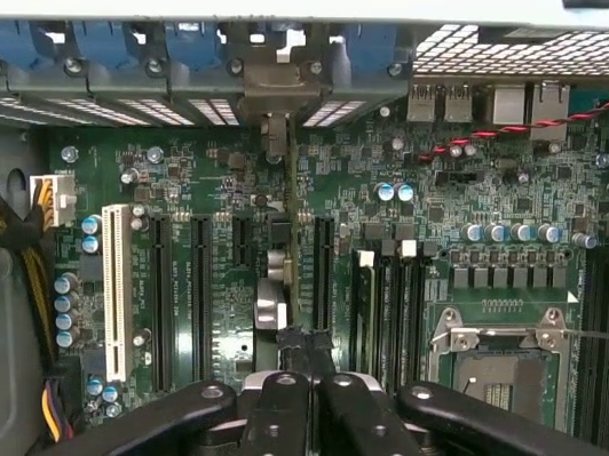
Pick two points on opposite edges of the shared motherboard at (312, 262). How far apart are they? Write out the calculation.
Actual size ≈ 27.5 cm
Endpoints: (56, 258), (586, 268)
Apparent size = sqrt((586 - 56)^2 + (268 - 258)^2) = 530 px
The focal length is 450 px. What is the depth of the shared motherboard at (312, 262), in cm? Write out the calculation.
Distance from the camera = focal length * actual size / apparent size = 450 * 27.5 / 530 = 23.3 cm
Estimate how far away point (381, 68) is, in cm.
11.0
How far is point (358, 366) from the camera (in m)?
0.232
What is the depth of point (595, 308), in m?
0.234
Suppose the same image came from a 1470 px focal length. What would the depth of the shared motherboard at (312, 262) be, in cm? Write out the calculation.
Distance from the camera = focal length * actual size / apparent size = 1470 * 27.5 / 530 = 76.3 cm
